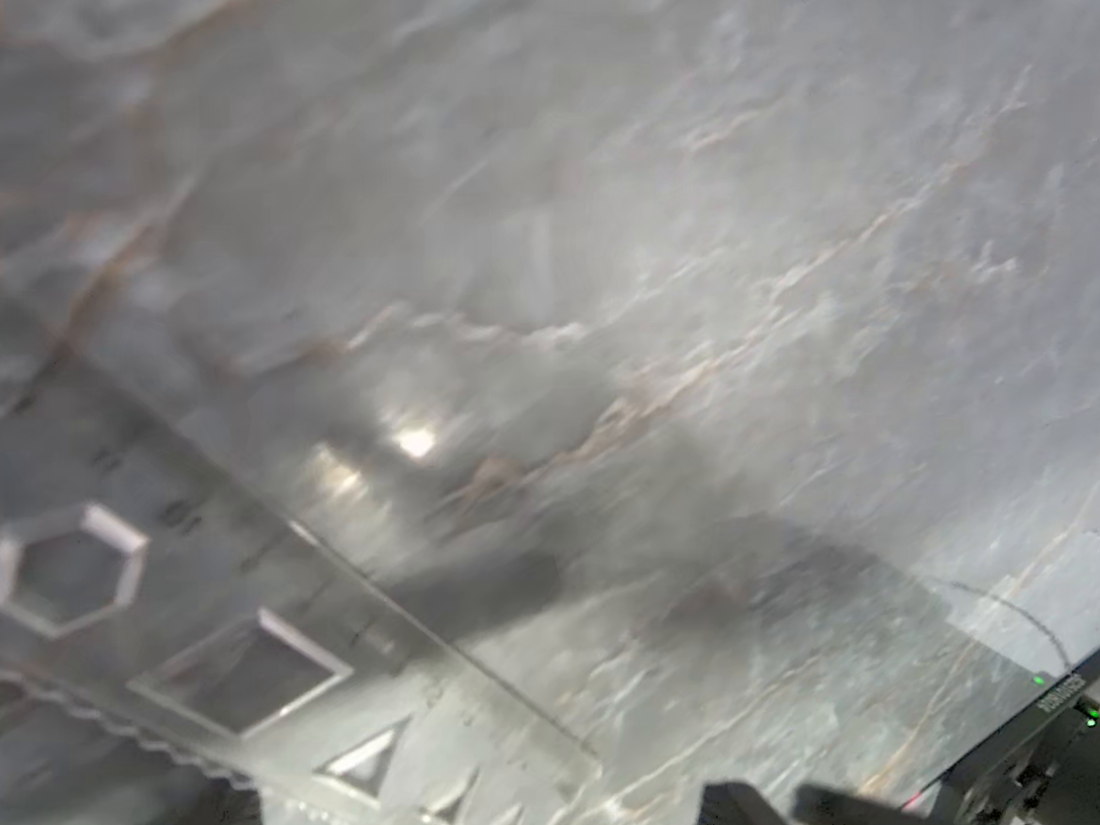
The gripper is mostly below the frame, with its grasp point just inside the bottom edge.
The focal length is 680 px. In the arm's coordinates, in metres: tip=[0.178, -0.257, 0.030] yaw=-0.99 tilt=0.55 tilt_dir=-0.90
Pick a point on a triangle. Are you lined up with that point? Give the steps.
Triangle: at (359, 768)
Going straight down, the gripper lands at: (408, 738)
Error right in the image ≈ -0.008 m
Error up in the image ≈ -0.002 m
Image right, in the arm's axes = (cos(yaw), sin(yaw)) = (cos(-0.99), sin(-0.99)) = (0.549, -0.836)
Image up, in the arm's axes = (-sin(yaw), cos(yaw)) = (0.836, 0.549)
Move = error right × image right + error up × image up = -0.008 × (0.549, -0.836) + (-0.002) × (0.836, 0.549) = (-0.006, 0.006) m
New position = tip + move = (0.178, -0.257) + (-0.006, 0.006) = (0.172, -0.251) m
Length of the move = √((-0.006)² + 0.006²) = 0.008 m
Lined up (within 0.02 m)? 0.008 < 0.02, so yes
